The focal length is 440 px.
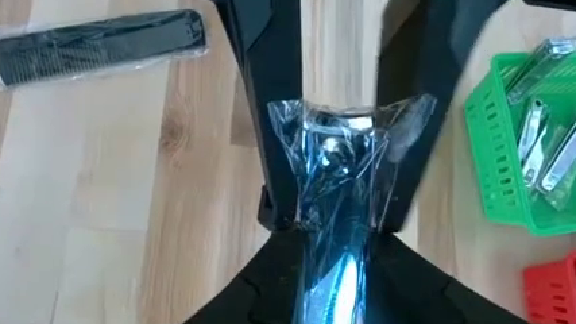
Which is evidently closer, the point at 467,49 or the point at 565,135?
the point at 467,49

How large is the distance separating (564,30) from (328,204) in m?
0.364

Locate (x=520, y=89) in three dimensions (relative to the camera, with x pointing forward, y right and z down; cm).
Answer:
(28.8, 15.3, -4.8)

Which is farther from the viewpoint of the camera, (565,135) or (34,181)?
(565,135)

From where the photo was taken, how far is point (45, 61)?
0.270 m

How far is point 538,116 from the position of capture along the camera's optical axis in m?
0.331

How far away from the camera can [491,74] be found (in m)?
0.276

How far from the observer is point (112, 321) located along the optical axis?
24.8 centimetres

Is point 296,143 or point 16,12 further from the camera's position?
point 16,12

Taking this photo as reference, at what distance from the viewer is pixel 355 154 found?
0.097 metres

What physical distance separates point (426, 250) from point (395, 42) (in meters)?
0.220

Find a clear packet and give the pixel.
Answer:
(339, 170)

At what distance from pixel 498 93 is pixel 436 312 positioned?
24.5 centimetres

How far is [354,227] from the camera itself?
0.097 m

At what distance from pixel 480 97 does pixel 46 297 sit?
0.295 metres

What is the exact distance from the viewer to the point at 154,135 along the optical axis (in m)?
0.276

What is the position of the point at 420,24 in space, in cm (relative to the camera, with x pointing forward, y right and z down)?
(9.5, 2.9, -3.0)

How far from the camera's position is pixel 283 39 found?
0.092 meters
